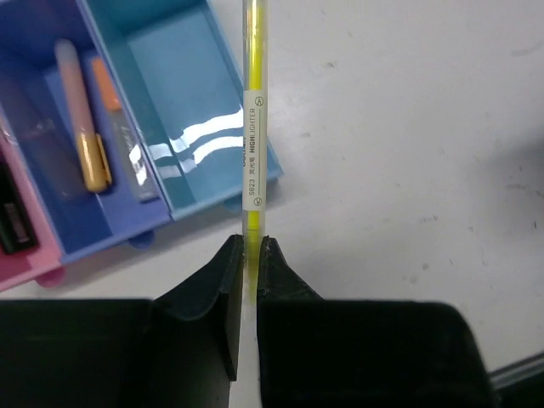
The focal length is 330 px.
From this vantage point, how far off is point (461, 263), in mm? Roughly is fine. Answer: Point (461, 263) is at a depth of 283 mm.
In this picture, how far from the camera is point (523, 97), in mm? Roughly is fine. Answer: Point (523, 97) sits 279 mm from the camera.
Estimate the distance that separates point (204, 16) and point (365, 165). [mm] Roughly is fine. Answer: The straight-line distance between point (204, 16) and point (365, 165) is 181 mm.
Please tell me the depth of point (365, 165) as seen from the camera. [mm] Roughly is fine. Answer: The z-distance from the camera to point (365, 165) is 280 mm.
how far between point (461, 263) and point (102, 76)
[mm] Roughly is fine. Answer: The distance of point (461, 263) from point (102, 76) is about 334 mm.
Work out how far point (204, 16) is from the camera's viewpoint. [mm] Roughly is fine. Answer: In this image, the depth of point (204, 16) is roughly 273 mm.
